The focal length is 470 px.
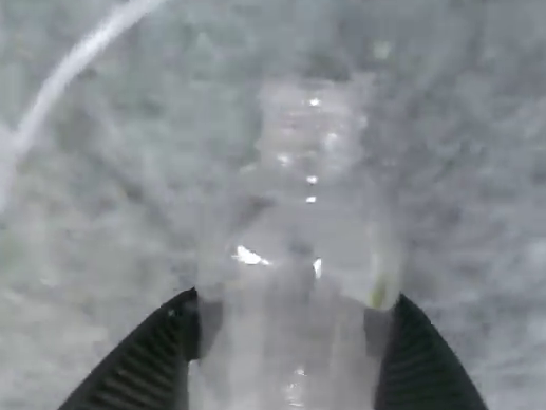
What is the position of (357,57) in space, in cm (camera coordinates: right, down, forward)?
(1.8, -3.2, 10.5)

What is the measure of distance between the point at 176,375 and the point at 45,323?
0.186ft

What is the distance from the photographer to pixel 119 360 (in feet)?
0.325

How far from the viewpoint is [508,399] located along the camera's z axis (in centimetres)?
13.6

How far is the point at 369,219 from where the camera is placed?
0.113 m

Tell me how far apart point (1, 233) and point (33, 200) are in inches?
0.54

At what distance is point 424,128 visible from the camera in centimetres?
10.9

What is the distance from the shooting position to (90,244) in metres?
0.125

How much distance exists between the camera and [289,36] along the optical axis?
4.10 inches

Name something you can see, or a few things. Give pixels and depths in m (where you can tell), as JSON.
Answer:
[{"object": "thin white tube", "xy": [69, 64], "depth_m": 0.109}, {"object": "clear bottle", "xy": [311, 181]}]

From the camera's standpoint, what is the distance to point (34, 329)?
136 mm

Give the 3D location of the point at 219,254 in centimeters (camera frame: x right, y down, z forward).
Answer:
(-1.3, 1.2, 11.8)

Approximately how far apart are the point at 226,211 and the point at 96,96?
3.9 cm

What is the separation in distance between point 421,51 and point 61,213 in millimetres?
95

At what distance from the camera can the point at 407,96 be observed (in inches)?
4.22
